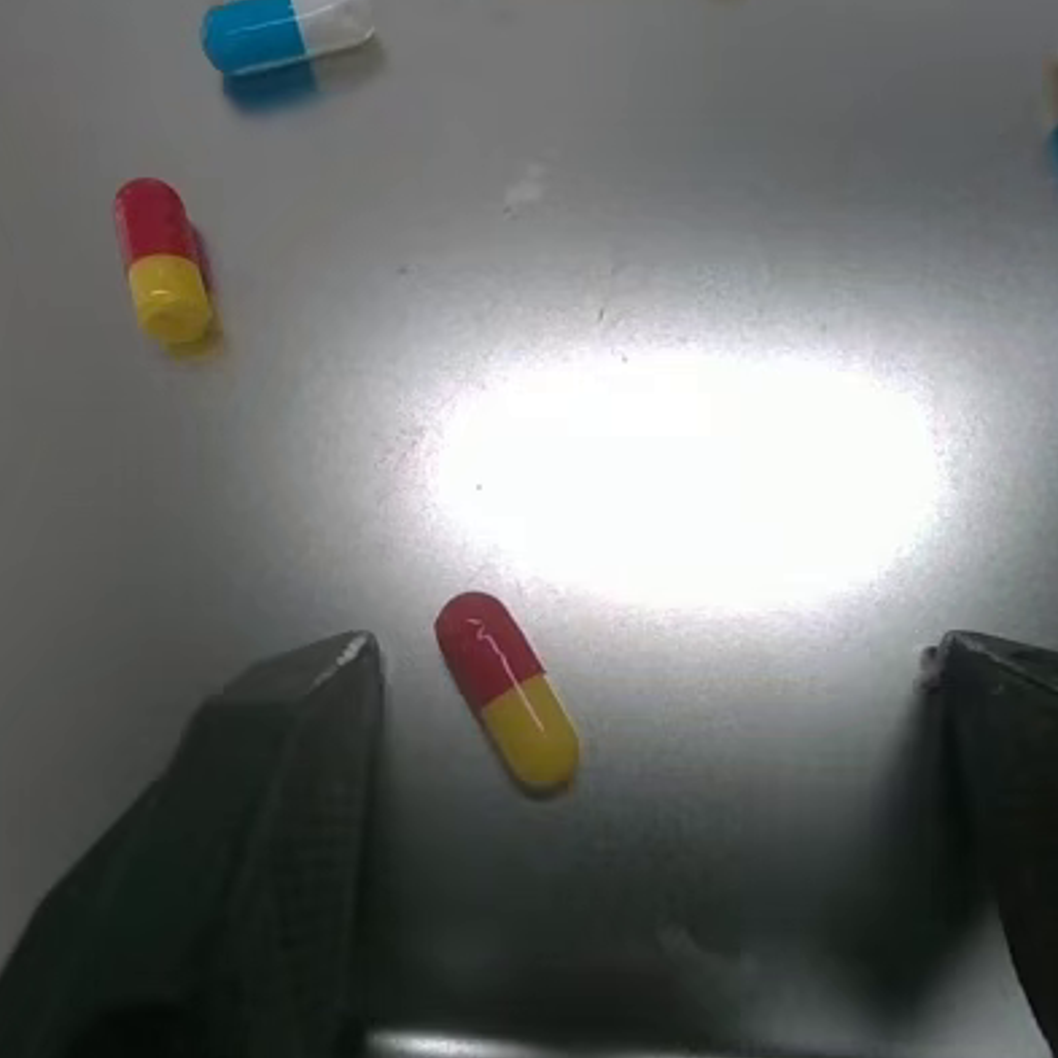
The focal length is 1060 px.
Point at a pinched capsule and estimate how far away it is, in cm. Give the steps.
Pixel: (157, 240)
Edge pixels: (142, 178), (182, 346)
Span in the image = sqrt((182 - 142)^2 + (346 - 178)^2) = 173 px
True span ≈ 1.9 cm
Depth = focal length * true span / span in the image = 1060 * 1.9 / 173 = 11.6 cm
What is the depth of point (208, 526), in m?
0.11
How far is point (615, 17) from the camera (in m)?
0.12
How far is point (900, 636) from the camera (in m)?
0.11
